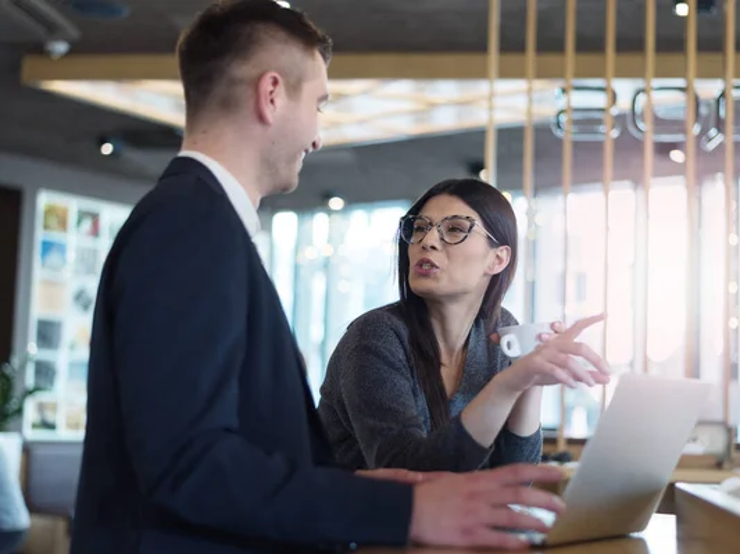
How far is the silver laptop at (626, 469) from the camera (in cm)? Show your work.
Opposite edges: (689, 379), (561, 544)
Physical span: about 25.7 cm
Apparent span = sqrt((689 - 561)^2 + (544 - 379)^2) = 209 px
Focal length: about 1110 px
Distance from the camera = focal length * physical span / apparent span = 1110 * 25.7 / 209 = 136.5 cm
